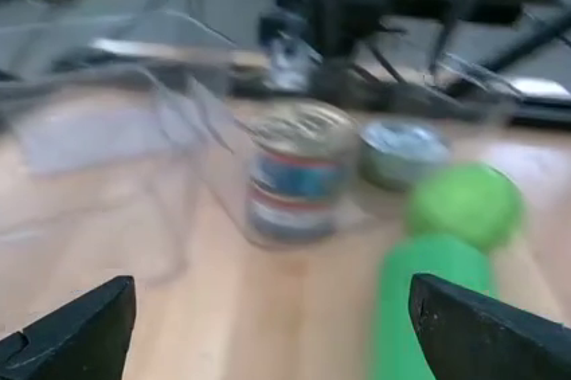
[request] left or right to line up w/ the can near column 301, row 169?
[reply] Right.
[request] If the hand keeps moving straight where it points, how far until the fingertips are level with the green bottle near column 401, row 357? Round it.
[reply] Approximately 8 cm.
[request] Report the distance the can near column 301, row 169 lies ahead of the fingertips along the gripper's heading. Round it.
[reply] Approximately 22 cm.
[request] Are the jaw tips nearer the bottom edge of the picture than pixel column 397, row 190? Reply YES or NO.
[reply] YES.
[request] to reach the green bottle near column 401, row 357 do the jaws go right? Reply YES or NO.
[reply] YES.
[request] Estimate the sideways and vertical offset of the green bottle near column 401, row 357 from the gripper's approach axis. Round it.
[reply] 7 cm to the right / 9 cm down.
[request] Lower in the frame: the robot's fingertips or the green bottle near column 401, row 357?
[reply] The green bottle near column 401, row 357.
